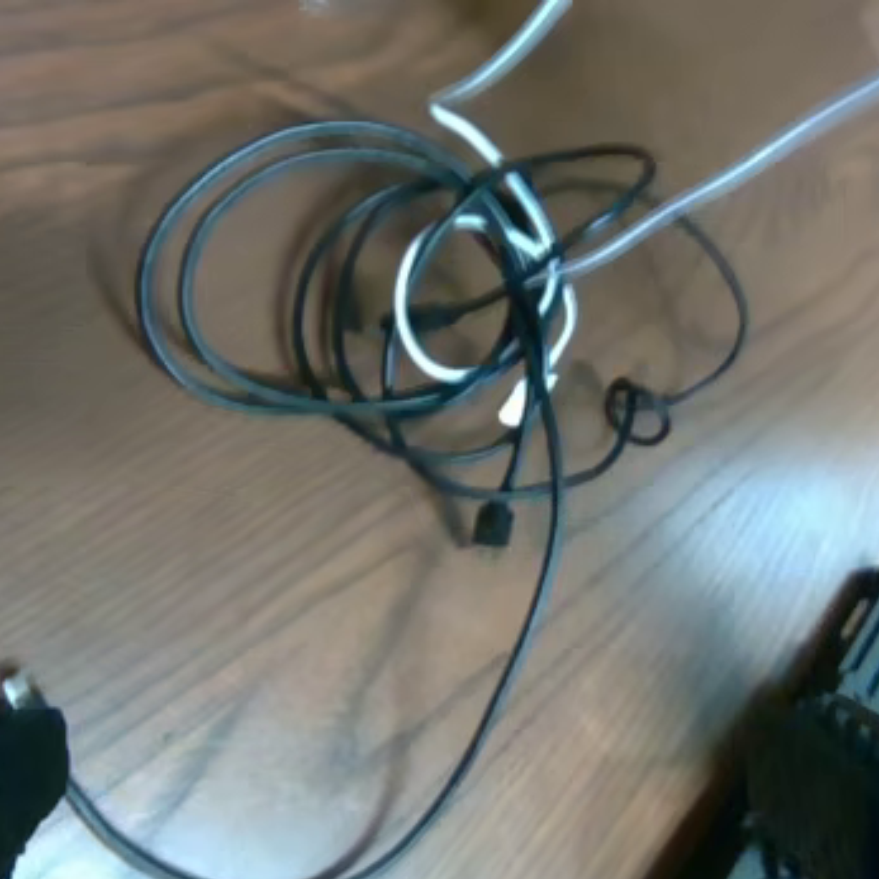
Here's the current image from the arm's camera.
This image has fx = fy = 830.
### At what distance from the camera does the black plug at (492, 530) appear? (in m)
0.357 meters

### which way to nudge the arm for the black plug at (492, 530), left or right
right

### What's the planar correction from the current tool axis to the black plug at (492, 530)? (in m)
right 0.033 meters, then down 0.113 meters

